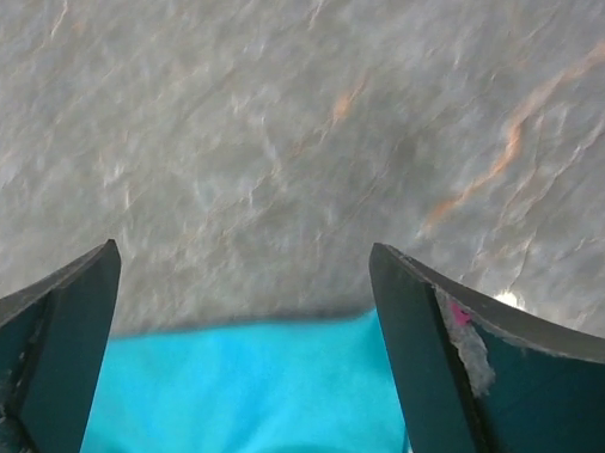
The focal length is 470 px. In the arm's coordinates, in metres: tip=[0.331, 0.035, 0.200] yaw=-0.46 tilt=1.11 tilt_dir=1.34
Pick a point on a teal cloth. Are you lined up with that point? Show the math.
Teal cloth: pixel (282, 398)
Where the gripper would land if lowered vertically: (361, 268)
Offset right in the image ≈ -0.049 m
Offset up in the image ≈ -0.083 m
Image right, in the arm's axes = (cos(yaw), sin(yaw)) = (cos(-0.46), sin(-0.46)) = (0.896, -0.444)
Image up, in the arm's axes = (-sin(yaw), cos(yaw)) = (0.444, 0.896)
Move = offset right × image right + offset up × image up = -0.049 × (0.896, -0.444) + (-0.083) × (0.444, 0.896) = (-0.081, -0.053) m
Target = tip + move = (0.331, 0.035) + (-0.081, -0.053) = (0.250, -0.018) m
Length of the move = √((-0.081)² + (-0.053)²) = 0.097 m
Lined up (within 0.02 m)? 0.097 ≥ 0.02, so no
